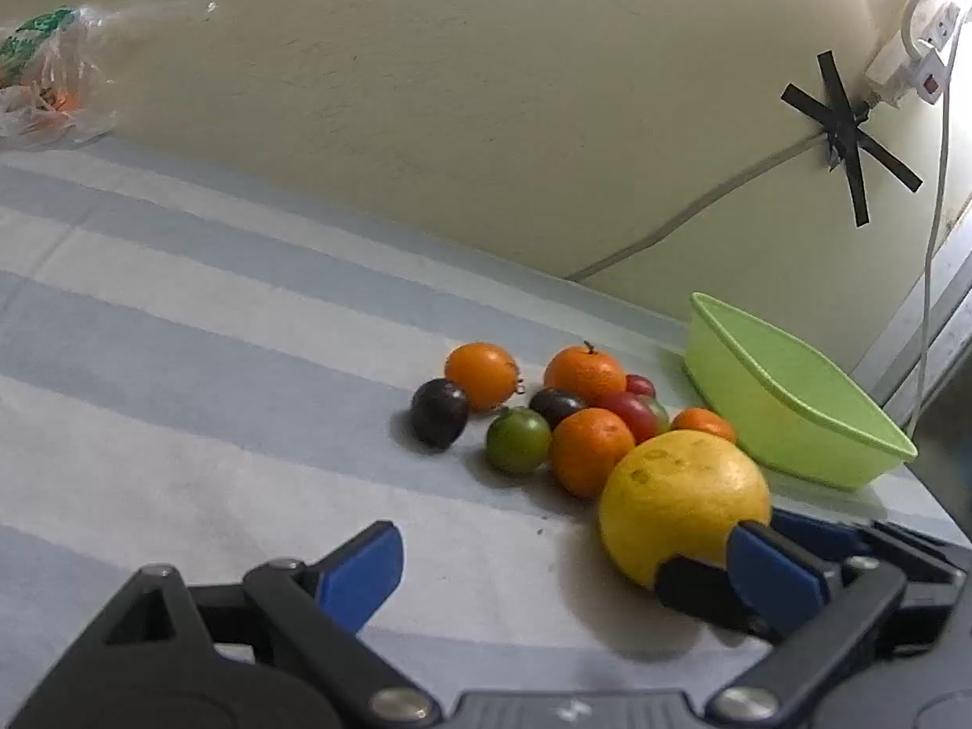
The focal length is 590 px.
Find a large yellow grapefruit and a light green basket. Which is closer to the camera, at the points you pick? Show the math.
Large yellow grapefruit: at (674, 497), depth ≈ 20.2 cm
Light green basket: at (801, 418), depth ≈ 33.7 cm
Compare the depths: 20.2 < 33.7
Closer to the camera: large yellow grapefruit
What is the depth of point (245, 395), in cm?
20.1
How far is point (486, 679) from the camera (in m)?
0.16
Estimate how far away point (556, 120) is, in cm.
44.5
